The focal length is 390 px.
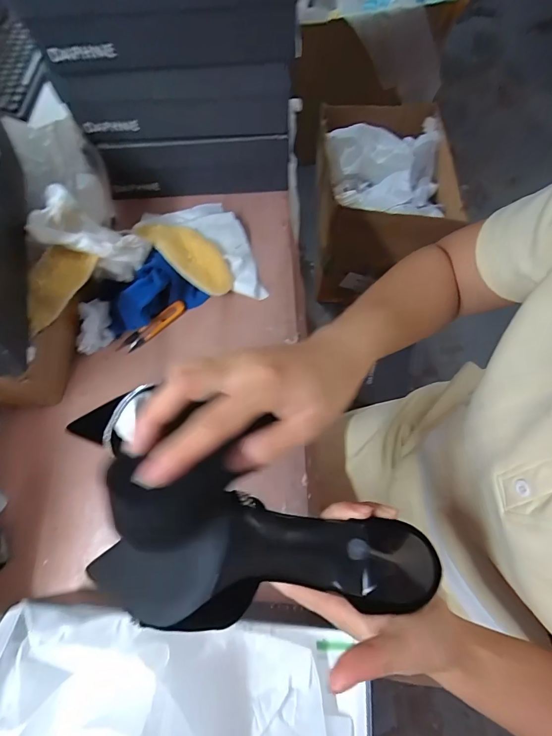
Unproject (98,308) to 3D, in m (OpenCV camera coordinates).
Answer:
(-0.229, -0.077, 0.510)

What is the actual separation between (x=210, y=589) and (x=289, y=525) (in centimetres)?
6.4

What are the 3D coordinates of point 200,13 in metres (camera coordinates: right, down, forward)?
(-0.081, -0.383, 0.425)

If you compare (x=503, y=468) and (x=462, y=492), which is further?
(x=462, y=492)

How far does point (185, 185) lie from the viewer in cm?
61.8

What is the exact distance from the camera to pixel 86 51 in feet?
1.467

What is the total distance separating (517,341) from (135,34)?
51.0 cm

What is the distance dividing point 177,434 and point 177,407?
19 mm

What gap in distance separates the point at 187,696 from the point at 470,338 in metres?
0.562

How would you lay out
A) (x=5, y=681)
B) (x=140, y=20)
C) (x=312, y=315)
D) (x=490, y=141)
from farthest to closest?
(x=490, y=141) → (x=312, y=315) → (x=140, y=20) → (x=5, y=681)

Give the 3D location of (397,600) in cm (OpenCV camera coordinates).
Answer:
(7.4, 14.1, 24.0)

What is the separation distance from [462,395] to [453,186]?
2.585 feet

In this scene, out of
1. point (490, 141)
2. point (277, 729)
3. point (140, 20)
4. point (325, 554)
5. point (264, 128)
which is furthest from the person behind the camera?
point (490, 141)

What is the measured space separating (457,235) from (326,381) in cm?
23.1

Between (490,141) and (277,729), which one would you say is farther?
(490,141)

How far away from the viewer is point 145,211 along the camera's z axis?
2.060 ft

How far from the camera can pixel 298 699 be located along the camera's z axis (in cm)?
34.8

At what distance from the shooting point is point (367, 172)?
114.4cm

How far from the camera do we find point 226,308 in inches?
21.20

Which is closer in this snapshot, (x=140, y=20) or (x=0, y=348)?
(x=0, y=348)

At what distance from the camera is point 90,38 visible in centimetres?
43.9

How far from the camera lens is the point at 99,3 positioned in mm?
415

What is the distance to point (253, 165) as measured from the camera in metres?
0.591
